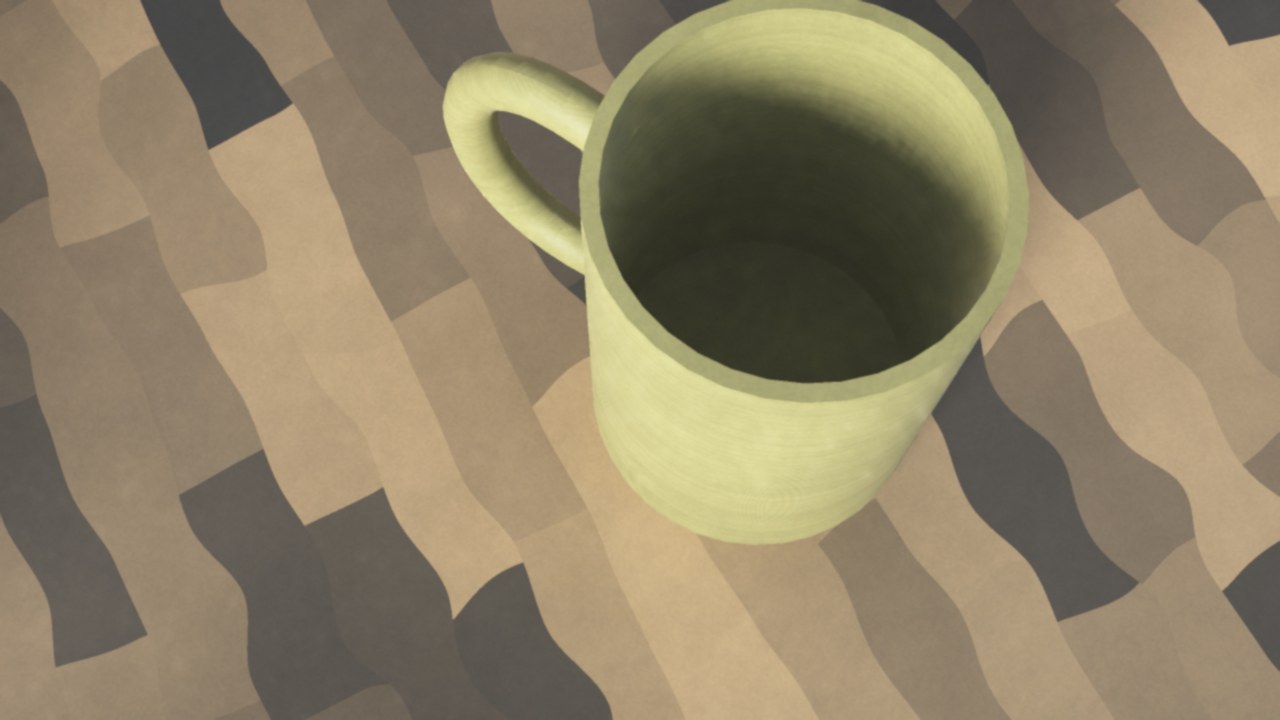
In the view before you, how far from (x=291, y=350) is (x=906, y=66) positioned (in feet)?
0.493

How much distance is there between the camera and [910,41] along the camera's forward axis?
0.821 ft

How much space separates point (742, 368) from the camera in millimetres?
333

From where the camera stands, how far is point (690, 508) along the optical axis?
30.8 centimetres

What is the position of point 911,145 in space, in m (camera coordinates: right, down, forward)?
(0.048, -0.038, 0.276)

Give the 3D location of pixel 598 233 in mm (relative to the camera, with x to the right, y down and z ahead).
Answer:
(-6, -19, 239)

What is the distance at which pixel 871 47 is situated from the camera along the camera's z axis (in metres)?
0.258

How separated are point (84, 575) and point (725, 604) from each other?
0.131m

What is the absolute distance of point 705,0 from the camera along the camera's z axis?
366mm

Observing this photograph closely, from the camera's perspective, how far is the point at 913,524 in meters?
0.326

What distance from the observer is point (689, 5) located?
36.5 centimetres

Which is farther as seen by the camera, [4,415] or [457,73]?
[4,415]

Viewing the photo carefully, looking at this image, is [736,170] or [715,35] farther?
[736,170]

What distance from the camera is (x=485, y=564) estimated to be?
12.71 inches

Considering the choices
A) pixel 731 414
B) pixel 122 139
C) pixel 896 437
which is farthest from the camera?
pixel 122 139

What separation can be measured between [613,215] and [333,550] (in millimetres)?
98

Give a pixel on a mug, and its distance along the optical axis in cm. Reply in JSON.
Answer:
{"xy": [766, 247], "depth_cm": 34.2}

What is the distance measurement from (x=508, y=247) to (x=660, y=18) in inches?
2.62
